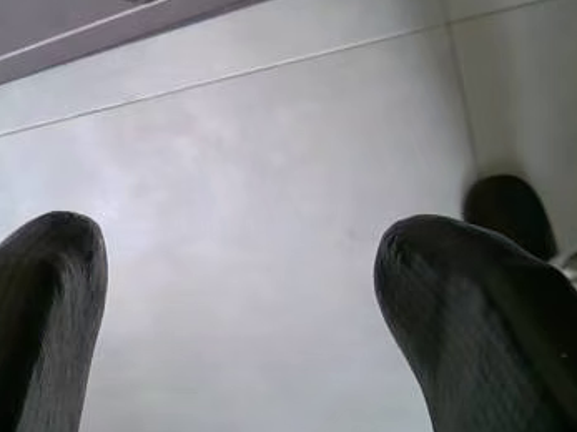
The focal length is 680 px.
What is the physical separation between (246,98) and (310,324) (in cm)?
21.7

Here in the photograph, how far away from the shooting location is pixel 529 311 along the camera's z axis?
0.234 ft

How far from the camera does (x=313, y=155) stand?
23.90 inches

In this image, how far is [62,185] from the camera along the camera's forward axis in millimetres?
637

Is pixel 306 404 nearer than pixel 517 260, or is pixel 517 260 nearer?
pixel 517 260

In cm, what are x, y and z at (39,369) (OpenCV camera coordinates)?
(-2.5, 1.5, 6.3)

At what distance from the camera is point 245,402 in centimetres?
63.9

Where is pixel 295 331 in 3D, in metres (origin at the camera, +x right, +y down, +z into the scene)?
(0.004, 0.107, 0.626)

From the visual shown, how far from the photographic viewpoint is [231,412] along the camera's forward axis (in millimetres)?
641

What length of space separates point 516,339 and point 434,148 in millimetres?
541

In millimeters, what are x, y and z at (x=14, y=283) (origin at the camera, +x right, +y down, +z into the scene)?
(-29, 7, 68)

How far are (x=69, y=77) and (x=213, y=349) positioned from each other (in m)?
0.301

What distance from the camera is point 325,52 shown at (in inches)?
23.40

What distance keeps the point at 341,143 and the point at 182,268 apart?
192 millimetres

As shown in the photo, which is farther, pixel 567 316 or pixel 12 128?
pixel 12 128

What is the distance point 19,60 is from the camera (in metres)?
0.624

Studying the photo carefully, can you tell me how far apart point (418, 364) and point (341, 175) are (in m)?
0.517

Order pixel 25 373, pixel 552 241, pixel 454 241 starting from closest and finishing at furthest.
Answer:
pixel 25 373, pixel 454 241, pixel 552 241

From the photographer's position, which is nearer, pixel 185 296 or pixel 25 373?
pixel 25 373

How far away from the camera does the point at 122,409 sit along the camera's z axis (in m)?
0.650

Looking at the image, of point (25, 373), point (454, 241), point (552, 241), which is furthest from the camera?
point (552, 241)

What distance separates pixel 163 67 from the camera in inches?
24.13

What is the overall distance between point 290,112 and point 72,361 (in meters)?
0.538
